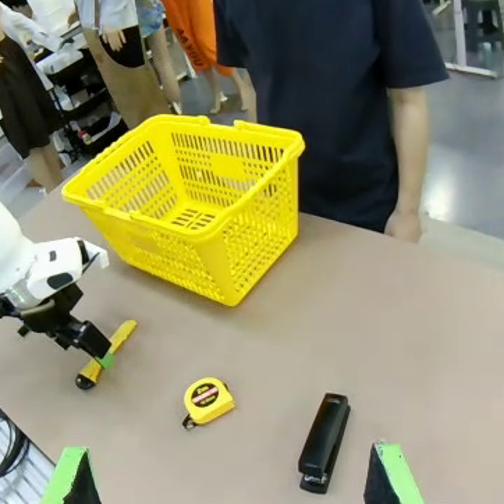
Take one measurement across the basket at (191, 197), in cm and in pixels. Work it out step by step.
Actual size ≈ 27.2 cm
Opposite edges: (155, 273), (215, 126)
Apparent size = √((215 - 155)² + (273 - 126)²) = 159 px
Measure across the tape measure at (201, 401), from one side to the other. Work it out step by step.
Actual size ≈ 6.0 cm
Opposite edges: (187, 409), (227, 389)
Apparent size = √((227 - 187)² + (409 - 389)²) = 45 px
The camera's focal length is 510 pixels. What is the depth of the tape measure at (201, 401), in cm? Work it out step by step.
Distance = focal length · actual size / apparent size = 510 · 6.0 / 45 = 68.0 cm
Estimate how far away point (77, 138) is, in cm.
319.5
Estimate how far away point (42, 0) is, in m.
2.528
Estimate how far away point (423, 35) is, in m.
0.700
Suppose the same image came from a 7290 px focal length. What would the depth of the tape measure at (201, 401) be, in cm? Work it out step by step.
Distance = focal length · actual size / apparent size = 7290 · 6.0 / 45 = 972.0 cm
